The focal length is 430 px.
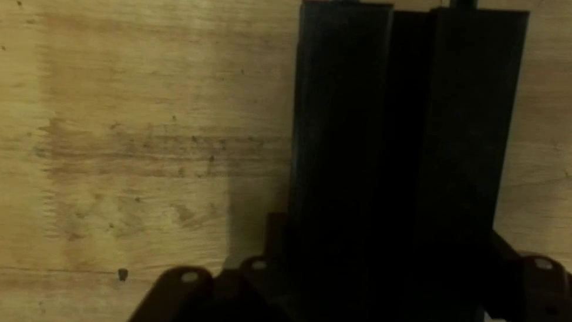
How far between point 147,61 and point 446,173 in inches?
5.21

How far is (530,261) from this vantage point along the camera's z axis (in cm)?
12.2

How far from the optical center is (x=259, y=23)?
0.606ft

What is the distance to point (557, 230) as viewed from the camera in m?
0.20

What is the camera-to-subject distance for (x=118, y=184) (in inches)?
7.85

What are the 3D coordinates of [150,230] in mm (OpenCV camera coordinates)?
(-64, 33, 203)

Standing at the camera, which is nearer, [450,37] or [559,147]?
[450,37]

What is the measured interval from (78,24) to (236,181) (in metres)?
0.10

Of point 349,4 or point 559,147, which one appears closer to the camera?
point 349,4

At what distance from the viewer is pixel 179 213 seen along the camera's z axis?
20.1 centimetres

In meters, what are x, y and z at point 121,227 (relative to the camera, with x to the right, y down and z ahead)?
(-0.077, 0.031, 0.203)

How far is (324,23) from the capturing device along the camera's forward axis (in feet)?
0.38

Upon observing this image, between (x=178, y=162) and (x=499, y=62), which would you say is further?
(x=178, y=162)

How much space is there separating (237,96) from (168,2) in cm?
4.8

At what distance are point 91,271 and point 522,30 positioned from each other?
20.3cm

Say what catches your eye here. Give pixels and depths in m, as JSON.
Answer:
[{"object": "matte-black bar", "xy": [450, 120], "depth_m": 0.125}]

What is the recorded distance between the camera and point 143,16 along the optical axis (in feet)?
0.61

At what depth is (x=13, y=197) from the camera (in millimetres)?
202
